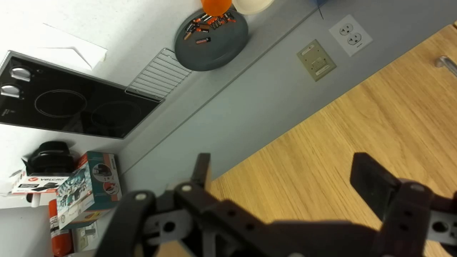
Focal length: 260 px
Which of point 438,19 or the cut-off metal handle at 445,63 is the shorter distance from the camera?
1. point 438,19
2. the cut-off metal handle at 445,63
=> 2
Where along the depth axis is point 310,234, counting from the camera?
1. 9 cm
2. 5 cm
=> 1
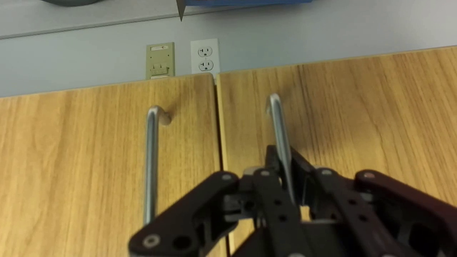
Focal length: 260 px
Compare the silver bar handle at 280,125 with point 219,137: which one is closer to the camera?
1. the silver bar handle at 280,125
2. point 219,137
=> 1
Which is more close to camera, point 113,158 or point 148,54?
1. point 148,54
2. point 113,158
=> 2
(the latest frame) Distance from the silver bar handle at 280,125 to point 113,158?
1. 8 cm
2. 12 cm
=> 2
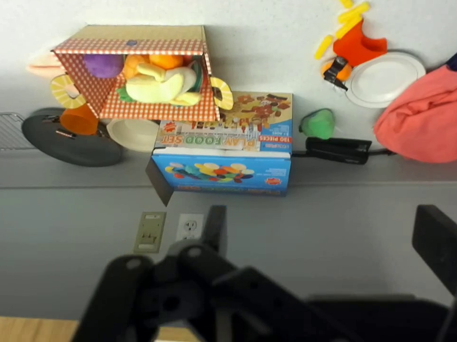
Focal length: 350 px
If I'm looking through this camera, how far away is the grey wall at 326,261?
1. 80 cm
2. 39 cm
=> 1
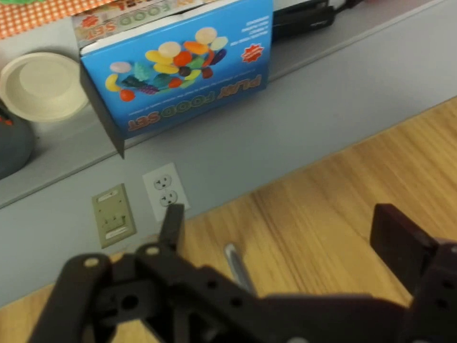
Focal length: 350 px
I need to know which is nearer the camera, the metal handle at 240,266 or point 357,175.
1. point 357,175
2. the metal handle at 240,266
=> 2
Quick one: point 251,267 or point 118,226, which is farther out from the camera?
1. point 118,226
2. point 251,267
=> 1
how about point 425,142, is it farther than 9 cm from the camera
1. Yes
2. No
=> 1
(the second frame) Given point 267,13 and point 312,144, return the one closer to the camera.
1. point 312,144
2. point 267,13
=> 1
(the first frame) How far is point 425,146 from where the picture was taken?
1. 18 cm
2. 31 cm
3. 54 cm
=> 2
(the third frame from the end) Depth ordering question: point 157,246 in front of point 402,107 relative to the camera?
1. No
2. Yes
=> 2
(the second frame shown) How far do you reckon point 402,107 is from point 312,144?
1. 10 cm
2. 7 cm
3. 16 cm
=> 2
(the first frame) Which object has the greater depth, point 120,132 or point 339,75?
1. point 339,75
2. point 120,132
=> 2
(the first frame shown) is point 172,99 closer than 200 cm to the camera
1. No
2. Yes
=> 2
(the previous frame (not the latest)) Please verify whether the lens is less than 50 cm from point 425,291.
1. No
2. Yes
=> 1
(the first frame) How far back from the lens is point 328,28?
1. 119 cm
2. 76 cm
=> 2
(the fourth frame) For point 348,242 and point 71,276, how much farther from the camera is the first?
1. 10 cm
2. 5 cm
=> 1
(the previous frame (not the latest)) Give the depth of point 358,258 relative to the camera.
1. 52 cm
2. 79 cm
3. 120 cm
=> 2
